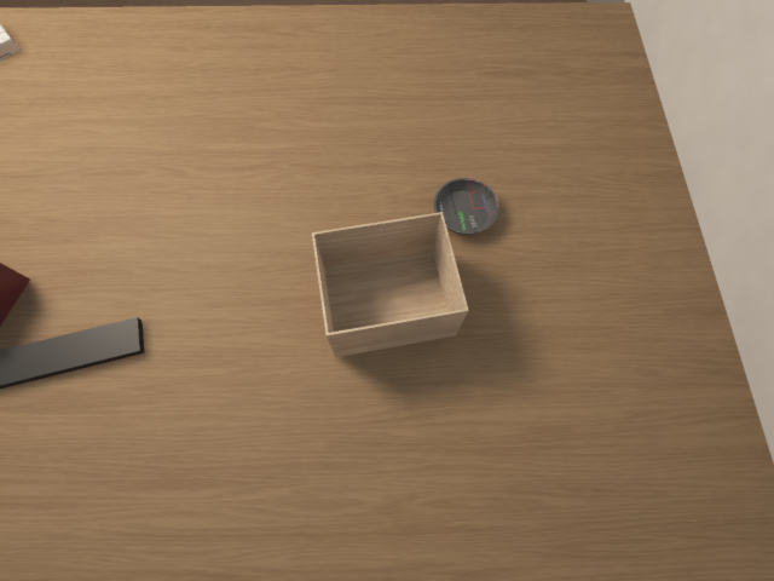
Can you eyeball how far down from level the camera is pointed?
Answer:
68°.
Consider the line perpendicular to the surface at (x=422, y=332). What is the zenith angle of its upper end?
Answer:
90°.
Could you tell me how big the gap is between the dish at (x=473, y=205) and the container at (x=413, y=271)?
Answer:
0.02 m.
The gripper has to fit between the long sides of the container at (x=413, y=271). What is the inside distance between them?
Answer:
0.08 m.
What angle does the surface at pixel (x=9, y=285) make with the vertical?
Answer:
0°.
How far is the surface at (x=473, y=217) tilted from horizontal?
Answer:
0°.
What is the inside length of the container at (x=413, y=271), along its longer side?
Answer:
0.09 m.
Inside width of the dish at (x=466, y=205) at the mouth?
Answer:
0.05 m.
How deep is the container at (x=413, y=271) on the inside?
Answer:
0.06 m.
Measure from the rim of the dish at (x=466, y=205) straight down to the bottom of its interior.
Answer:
0.01 m.
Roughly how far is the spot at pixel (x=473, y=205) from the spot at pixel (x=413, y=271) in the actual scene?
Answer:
0.09 m.
